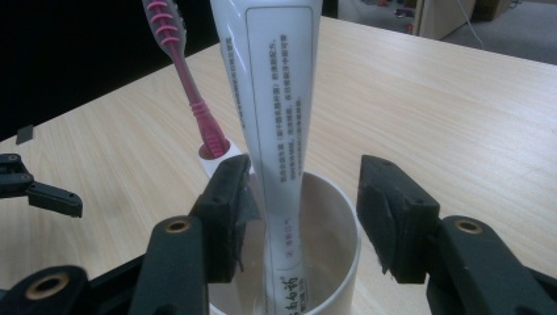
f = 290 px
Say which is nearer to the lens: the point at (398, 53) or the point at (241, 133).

the point at (241, 133)

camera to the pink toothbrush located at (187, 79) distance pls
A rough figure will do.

138 mm

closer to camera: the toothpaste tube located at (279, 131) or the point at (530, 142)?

the toothpaste tube located at (279, 131)

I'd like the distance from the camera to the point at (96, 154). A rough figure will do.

356 mm

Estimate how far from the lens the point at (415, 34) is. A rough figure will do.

1621 mm

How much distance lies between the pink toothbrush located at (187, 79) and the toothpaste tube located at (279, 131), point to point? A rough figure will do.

60 mm

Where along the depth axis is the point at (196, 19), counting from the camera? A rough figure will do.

564 mm

